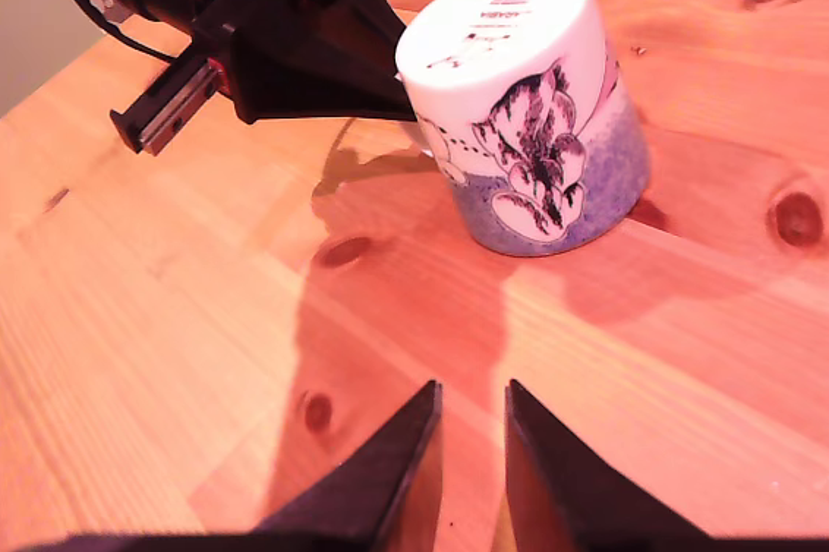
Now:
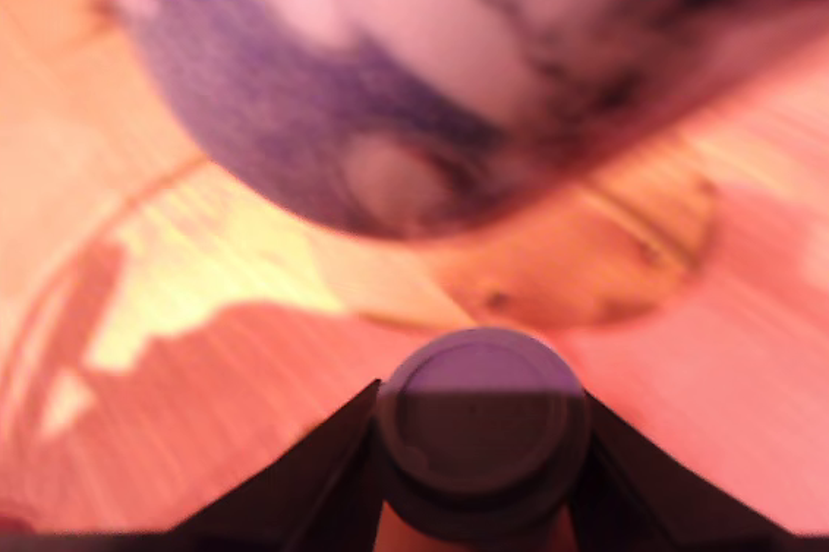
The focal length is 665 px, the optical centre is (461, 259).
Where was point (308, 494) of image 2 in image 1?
on the gripper
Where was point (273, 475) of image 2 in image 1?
on the gripper
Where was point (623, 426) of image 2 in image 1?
on the gripper
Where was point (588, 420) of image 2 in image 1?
on the gripper
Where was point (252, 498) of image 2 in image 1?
on the gripper
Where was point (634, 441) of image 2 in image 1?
on the gripper
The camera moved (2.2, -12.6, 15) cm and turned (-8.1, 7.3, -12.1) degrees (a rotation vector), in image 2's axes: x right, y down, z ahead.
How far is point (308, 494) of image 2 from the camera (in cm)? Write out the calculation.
In image 1: it moves with the camera, so can't triangulate
Depth ≈ 8.8 cm
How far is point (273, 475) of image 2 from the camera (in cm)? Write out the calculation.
In image 1: it moves with the camera, so can't triangulate
Depth ≈ 9.3 cm
